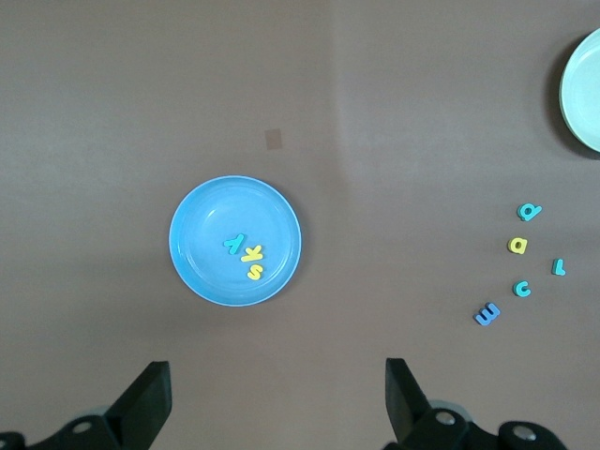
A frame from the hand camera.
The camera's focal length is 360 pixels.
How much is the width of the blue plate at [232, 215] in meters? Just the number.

0.195

